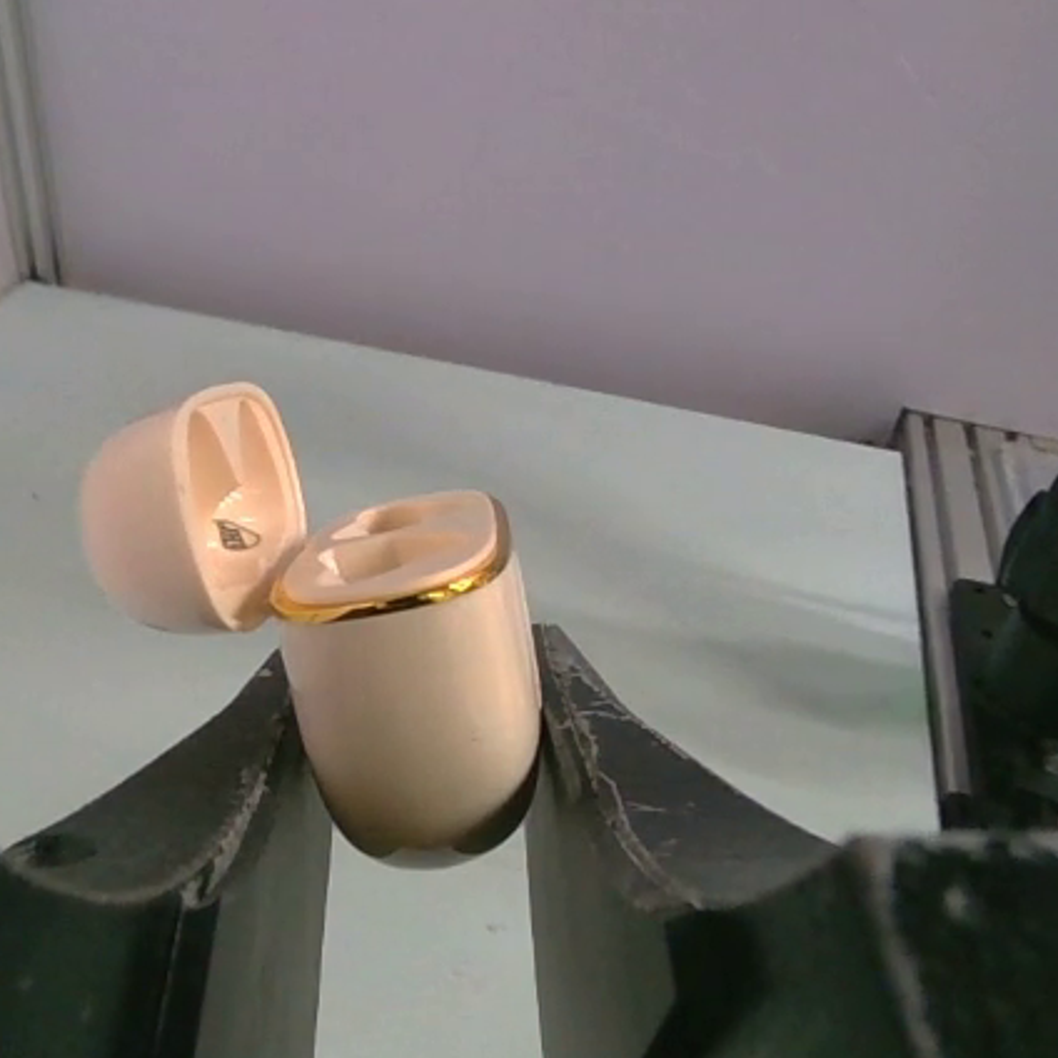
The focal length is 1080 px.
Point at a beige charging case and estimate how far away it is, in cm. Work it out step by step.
Position in the image: (393, 600)
Opposite edges: (166, 410), (529, 778)
Size in pixels = √((529 - 166)² + (778 - 410)²) = 517 px
True size ≈ 4.7 cm
Distance from the camera = focal length · true size / size in pixels = 1080 · 4.7 / 517 = 9.8 cm
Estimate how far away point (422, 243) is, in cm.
83.2
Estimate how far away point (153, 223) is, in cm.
89.1
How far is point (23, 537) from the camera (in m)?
0.62
